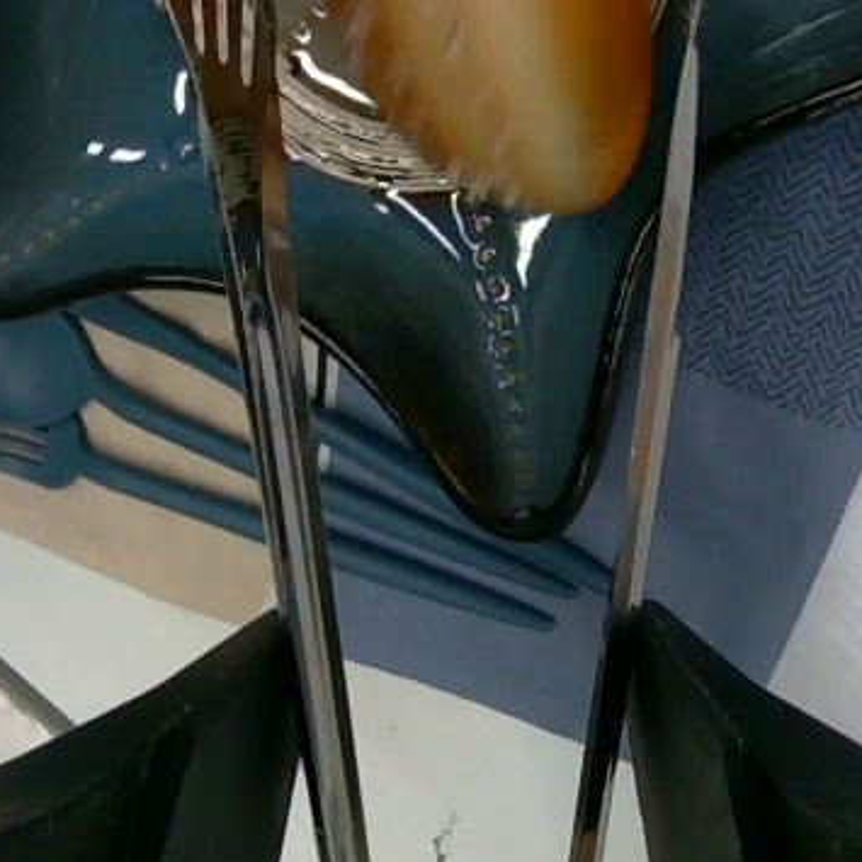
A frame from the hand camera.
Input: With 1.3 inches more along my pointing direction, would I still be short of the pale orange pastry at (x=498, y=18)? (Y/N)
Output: Y
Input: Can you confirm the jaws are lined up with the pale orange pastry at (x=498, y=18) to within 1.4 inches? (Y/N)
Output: N
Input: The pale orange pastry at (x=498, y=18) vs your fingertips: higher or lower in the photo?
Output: higher
